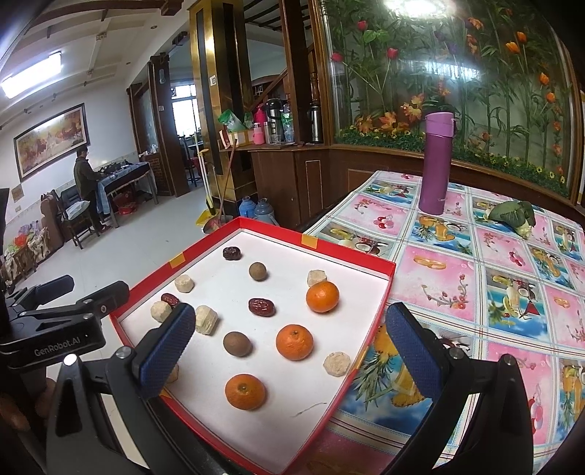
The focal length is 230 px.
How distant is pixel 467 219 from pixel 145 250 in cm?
243.6

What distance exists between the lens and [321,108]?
1.314 metres

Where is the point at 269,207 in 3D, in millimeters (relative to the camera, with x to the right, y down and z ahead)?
(-151, -248, 1657)

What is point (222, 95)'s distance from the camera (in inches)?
65.29

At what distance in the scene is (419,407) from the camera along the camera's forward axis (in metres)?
0.129

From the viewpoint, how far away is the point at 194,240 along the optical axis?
2.008 m

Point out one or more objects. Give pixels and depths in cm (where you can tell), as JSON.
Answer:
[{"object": "flowered tablecloth", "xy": [512, 329]}, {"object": "purple flask", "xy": [437, 164], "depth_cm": 36.5}, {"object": "red tray", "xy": [351, 252], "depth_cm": 28.4}]

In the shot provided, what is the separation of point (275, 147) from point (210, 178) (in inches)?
39.77

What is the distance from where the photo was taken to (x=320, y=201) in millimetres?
1627

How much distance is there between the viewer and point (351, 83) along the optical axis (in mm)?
1159

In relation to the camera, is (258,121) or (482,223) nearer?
(482,223)

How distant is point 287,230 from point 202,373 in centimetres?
22.3

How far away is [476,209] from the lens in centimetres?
41.1

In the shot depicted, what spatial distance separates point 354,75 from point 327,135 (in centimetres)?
47.3

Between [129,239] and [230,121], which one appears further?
[129,239]

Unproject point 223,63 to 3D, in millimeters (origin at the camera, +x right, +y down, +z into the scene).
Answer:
(-612, -1636, 1531)

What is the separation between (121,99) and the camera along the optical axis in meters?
2.972
